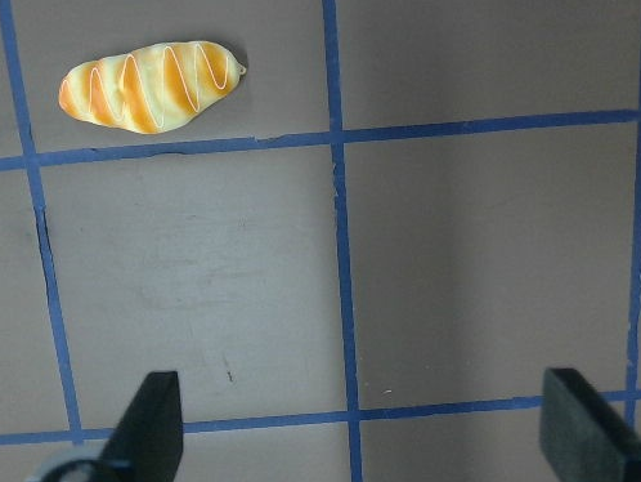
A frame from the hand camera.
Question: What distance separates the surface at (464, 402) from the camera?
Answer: 52.4 cm from the camera.

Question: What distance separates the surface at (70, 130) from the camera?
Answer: 46.5 cm from the camera.

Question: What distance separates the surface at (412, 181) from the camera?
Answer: 47.7 cm from the camera.

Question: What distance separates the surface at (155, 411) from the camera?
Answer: 12.1 cm from the camera.

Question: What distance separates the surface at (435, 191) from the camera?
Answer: 47.9 cm from the camera.

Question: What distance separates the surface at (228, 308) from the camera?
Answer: 50.1 cm from the camera.

